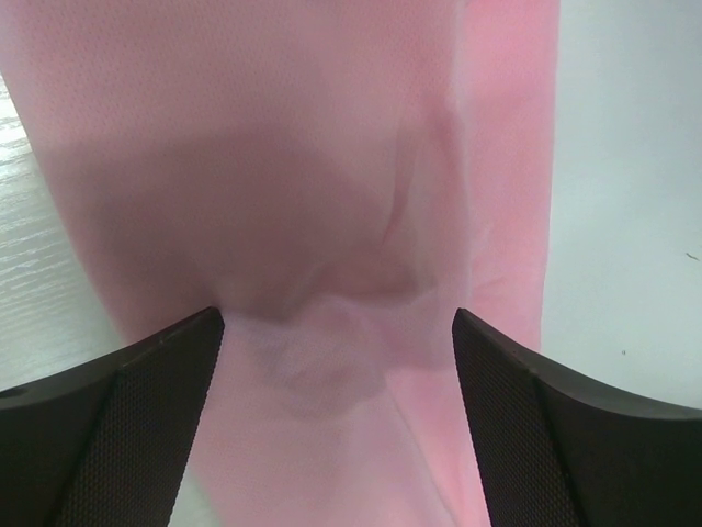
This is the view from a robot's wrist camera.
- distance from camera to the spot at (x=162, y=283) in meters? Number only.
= 0.139
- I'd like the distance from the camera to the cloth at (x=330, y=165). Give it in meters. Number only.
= 0.144
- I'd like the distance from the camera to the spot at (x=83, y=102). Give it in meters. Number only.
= 0.113
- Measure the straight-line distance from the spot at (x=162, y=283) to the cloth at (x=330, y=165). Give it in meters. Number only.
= 0.067
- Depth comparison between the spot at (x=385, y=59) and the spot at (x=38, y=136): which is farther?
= spot at (x=385, y=59)
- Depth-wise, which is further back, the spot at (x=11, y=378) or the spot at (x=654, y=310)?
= spot at (x=654, y=310)
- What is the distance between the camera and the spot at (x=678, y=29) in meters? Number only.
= 0.188
